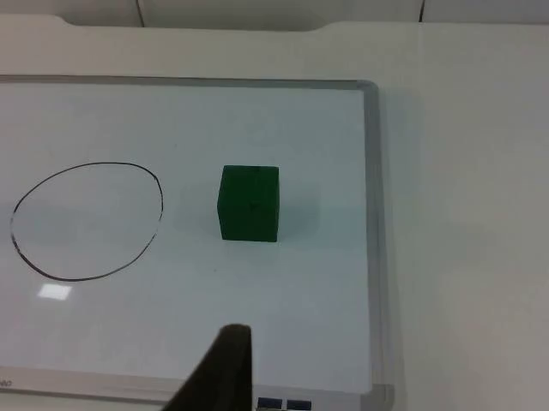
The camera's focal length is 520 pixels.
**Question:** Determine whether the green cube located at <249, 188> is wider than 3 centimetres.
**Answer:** yes

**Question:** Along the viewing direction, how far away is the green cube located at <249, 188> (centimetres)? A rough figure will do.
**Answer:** The camera is 43 centimetres from the green cube located at <249, 188>.

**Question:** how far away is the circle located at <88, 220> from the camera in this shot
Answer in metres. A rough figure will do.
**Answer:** It's about 0.49 metres away.

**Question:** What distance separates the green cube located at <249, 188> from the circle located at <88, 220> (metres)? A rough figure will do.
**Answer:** About 0.17 metres, straight-line.

